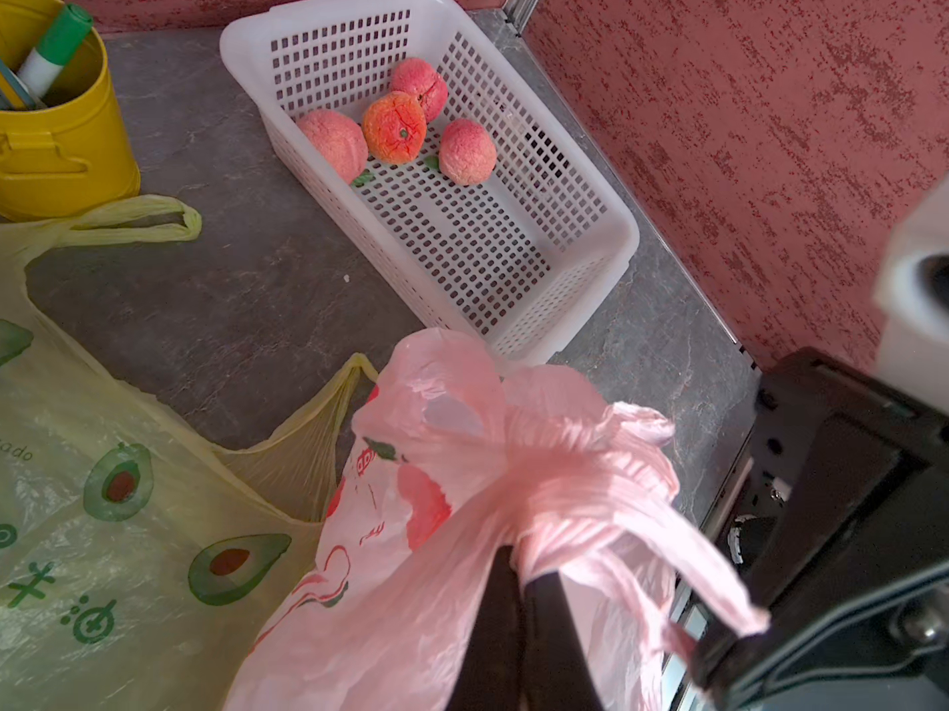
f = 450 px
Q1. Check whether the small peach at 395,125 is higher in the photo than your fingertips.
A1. yes

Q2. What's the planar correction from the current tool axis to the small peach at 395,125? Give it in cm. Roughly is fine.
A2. left: 12cm, up: 4cm

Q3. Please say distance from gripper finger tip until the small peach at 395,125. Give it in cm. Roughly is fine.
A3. 43cm

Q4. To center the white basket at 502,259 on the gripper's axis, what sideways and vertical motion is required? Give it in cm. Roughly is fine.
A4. left: 2cm, down: 10cm

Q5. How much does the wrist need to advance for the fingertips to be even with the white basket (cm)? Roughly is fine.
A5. 42cm

